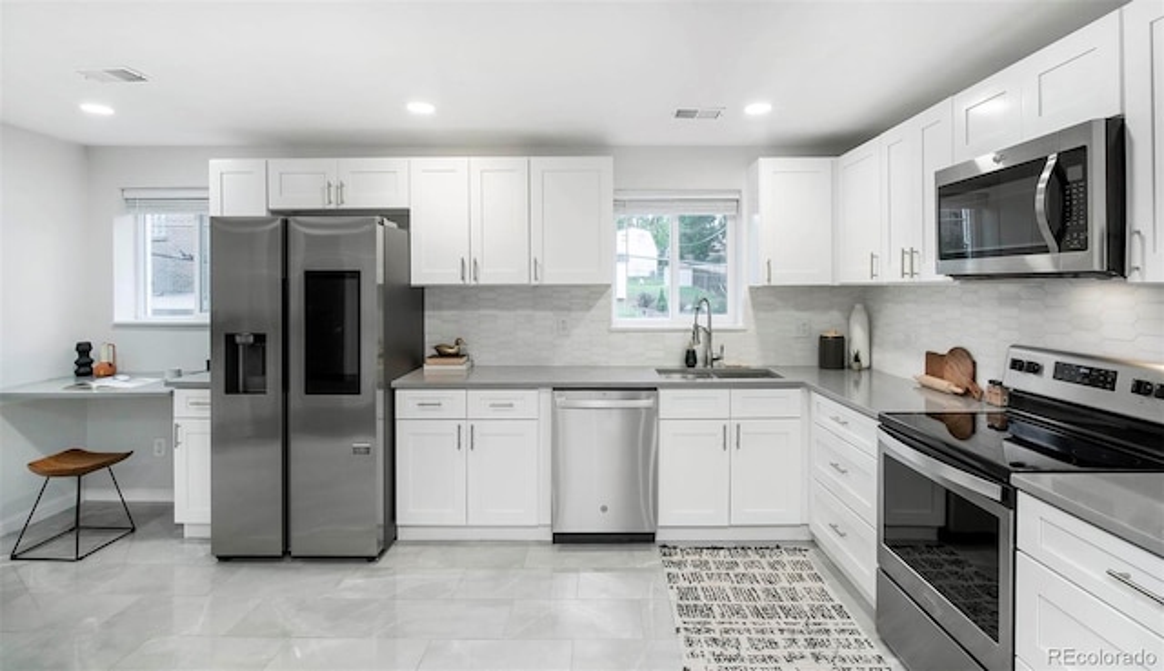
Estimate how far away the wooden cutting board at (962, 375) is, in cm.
303.3
